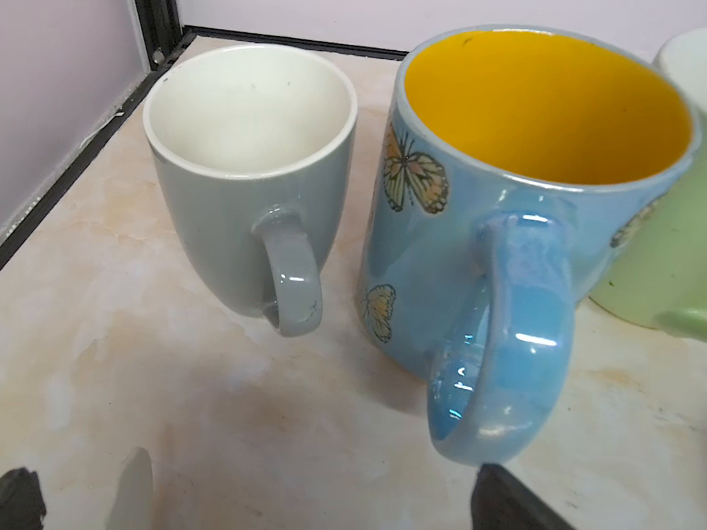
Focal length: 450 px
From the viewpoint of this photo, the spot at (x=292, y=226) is 5.7 inches away.
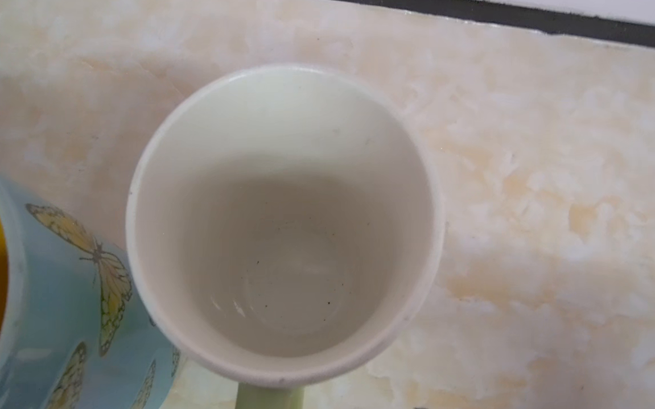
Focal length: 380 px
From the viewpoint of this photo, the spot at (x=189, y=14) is 9.5 inches away.
